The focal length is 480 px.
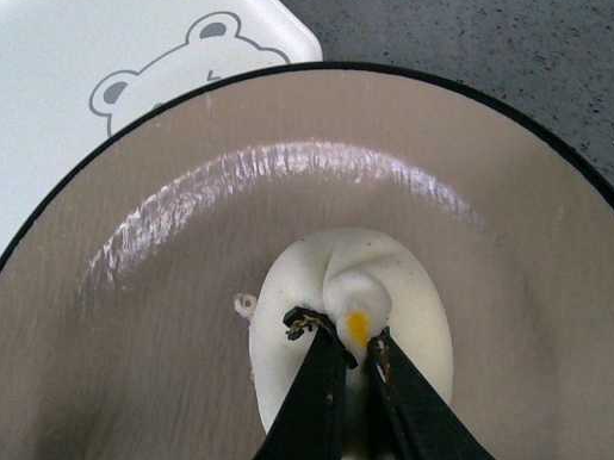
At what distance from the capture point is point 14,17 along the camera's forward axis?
0.350 m

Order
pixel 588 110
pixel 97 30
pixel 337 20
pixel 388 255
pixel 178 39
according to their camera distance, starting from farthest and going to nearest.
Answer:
1. pixel 97 30
2. pixel 178 39
3. pixel 337 20
4. pixel 588 110
5. pixel 388 255

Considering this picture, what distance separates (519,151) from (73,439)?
0.172 meters

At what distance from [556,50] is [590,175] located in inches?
4.62

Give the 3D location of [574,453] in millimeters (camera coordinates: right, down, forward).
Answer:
(67, 56, 118)

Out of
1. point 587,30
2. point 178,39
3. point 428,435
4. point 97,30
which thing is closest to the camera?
point 428,435

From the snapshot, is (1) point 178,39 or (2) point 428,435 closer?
(2) point 428,435

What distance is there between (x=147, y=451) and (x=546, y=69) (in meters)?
0.232

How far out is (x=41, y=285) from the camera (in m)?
0.172

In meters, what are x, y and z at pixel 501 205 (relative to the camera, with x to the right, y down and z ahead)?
(0.062, -0.008, 0.152)

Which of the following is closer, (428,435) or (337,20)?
(428,435)

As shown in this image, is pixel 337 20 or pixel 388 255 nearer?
pixel 388 255

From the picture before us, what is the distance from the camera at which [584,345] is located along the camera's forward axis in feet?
0.416

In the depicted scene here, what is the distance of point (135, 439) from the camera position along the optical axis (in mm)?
157

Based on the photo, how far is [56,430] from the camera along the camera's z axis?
0.505 ft

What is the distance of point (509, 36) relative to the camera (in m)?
0.237

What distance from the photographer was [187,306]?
0.178 metres

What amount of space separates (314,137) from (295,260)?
0.297ft

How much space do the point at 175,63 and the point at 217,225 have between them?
0.471ft

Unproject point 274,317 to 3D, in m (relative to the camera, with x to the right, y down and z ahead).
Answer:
(-0.007, 0.019, 0.101)

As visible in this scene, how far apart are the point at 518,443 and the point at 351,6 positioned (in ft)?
0.785

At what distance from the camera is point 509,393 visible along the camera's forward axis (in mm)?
135

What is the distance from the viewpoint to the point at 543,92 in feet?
0.712
